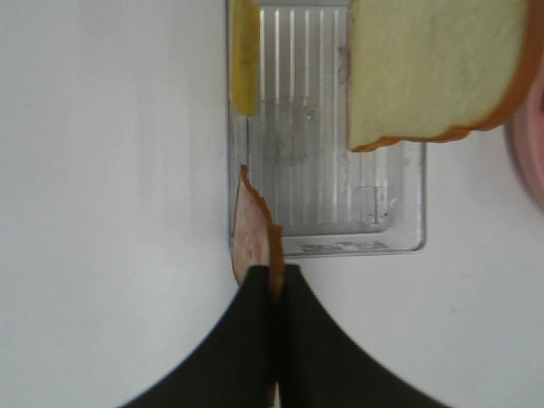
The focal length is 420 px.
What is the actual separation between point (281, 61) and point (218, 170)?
0.311 ft

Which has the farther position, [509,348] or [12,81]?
[509,348]

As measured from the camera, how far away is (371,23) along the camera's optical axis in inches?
11.45

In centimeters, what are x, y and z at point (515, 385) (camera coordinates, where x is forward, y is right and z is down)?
(34.9, 20.3, 16.6)

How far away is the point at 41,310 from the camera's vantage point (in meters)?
0.303

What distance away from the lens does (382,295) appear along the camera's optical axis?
0.334 metres

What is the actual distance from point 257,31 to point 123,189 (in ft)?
0.501

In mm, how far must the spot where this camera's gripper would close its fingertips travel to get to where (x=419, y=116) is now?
174

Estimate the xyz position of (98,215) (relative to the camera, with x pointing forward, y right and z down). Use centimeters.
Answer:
(30.6, -12.5, 2.2)

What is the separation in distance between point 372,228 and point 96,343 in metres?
0.224

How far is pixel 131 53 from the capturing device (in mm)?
304

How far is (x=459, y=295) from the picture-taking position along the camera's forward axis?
0.341 meters

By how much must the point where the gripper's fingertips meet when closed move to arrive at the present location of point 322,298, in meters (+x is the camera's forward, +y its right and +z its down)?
(0.207, 0.041, 0.057)

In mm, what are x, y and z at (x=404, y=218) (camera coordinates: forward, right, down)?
(334, 106, 26)

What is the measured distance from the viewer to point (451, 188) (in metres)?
0.337

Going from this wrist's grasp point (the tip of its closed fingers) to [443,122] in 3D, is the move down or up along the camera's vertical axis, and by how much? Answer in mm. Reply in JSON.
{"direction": "up", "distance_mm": 67}

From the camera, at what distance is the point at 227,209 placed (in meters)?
0.316

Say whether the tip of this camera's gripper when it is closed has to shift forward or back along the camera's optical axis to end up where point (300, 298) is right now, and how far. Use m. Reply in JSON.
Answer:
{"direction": "back", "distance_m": 0.025}

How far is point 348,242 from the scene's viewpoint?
0.329 meters

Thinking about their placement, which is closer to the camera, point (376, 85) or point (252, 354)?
point (252, 354)

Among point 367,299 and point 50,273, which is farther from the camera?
point 367,299

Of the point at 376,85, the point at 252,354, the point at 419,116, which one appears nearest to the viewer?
the point at 252,354

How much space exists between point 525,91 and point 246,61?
179mm

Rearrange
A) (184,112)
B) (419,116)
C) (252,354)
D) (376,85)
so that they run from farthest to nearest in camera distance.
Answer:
(184,112) > (376,85) > (419,116) > (252,354)

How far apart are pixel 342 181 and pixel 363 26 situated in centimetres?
11.3

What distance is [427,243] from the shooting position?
0.337 meters
